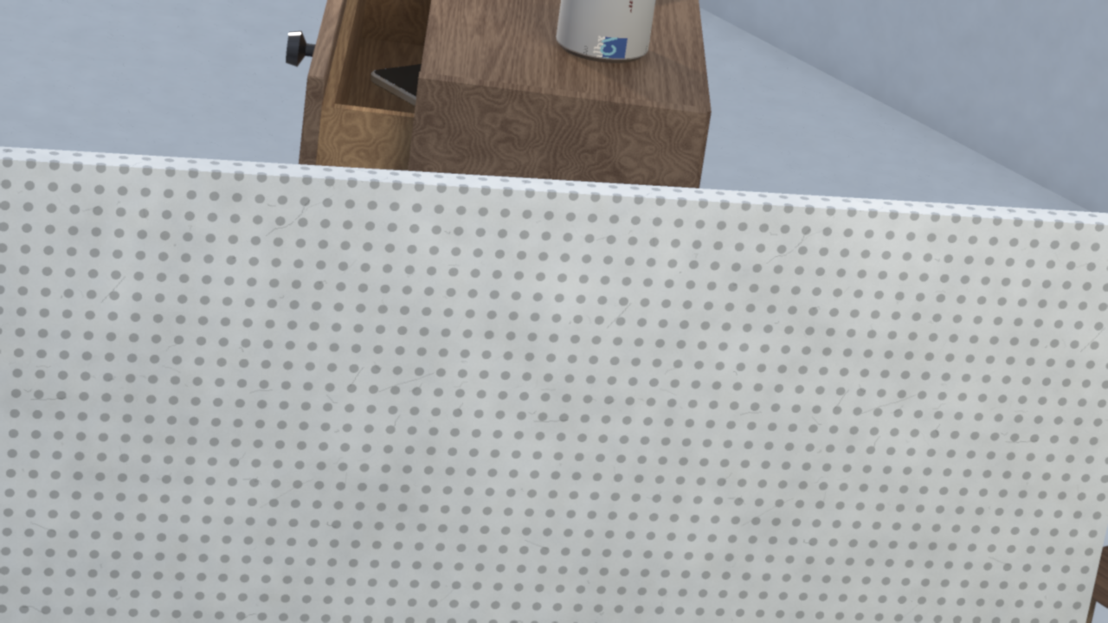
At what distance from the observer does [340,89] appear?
7.205 ft

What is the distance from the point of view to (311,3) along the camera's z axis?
630.9 centimetres

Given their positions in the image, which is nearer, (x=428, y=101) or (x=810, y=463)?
(x=810, y=463)

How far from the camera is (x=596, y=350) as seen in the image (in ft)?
6.090

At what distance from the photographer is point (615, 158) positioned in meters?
2.096

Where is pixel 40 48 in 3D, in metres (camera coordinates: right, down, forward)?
(-0.980, -0.501, 5.844)

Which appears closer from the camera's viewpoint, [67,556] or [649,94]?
[67,556]

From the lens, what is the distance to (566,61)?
214.8cm

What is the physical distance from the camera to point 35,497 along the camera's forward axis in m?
1.835

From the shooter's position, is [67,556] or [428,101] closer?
[67,556]

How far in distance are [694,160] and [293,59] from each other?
37.0cm

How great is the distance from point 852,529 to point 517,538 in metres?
0.215

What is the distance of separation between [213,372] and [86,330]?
0.262ft

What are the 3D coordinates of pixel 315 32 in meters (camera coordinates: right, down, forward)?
(-0.478, -0.560, 6.144)

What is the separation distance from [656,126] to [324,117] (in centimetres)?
22.9

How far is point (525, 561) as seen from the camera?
75.13 inches

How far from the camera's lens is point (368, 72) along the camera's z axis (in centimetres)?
245.6

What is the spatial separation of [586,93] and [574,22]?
8.1 centimetres

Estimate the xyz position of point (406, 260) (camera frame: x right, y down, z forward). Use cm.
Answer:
(-8.7, -3.0, 181.1)

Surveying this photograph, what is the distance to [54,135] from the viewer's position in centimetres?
543.5

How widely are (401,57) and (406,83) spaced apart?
0.285 feet
